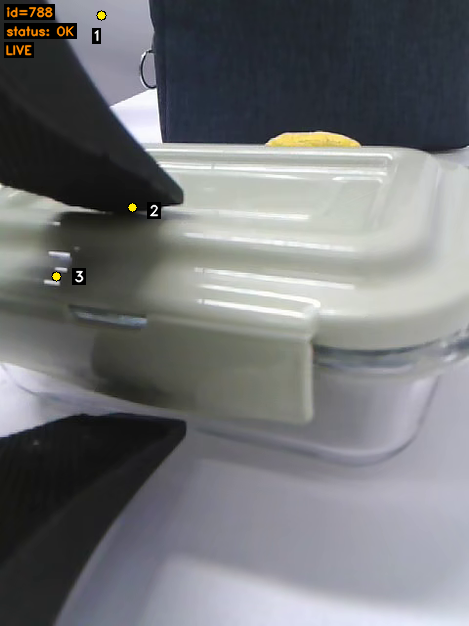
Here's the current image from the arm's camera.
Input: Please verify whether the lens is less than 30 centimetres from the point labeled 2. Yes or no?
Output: Yes.
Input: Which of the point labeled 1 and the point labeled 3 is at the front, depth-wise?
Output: The point labeled 3.
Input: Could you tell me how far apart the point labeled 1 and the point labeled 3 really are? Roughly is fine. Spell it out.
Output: One hundred four centimetres.
